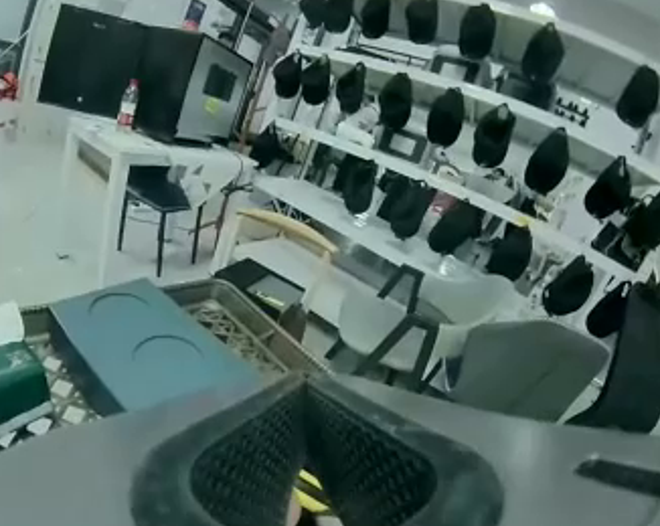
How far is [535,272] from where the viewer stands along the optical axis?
13.522ft

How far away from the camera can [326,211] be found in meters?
1.564

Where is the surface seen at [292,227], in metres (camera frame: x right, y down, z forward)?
(-0.130, -0.124, 1.054)

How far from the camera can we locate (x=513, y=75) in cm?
113.6

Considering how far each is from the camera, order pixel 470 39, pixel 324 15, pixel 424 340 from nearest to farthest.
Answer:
pixel 424 340 → pixel 470 39 → pixel 324 15

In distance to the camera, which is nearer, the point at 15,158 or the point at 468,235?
the point at 468,235

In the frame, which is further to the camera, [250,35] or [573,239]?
[250,35]

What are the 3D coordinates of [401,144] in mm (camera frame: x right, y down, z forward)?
(365, -580, 1434)

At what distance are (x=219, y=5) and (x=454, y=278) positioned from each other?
5.158 metres

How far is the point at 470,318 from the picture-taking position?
1157 mm

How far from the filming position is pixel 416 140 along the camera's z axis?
1.405m

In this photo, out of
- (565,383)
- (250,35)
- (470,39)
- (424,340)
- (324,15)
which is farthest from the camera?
(250,35)

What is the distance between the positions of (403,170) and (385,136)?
262mm

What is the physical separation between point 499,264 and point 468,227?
0.189 m

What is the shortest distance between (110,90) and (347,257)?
172.5 cm

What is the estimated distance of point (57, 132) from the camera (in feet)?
8.011

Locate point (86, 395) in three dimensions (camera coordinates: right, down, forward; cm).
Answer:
(-27.0, 15.9, 27.4)

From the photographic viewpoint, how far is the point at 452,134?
116.4 cm

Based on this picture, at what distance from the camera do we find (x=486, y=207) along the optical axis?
1.185 m

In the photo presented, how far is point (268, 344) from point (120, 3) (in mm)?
4217

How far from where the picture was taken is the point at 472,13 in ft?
3.189

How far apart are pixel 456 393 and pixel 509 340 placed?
24.5 cm

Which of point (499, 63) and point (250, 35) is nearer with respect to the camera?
point (499, 63)
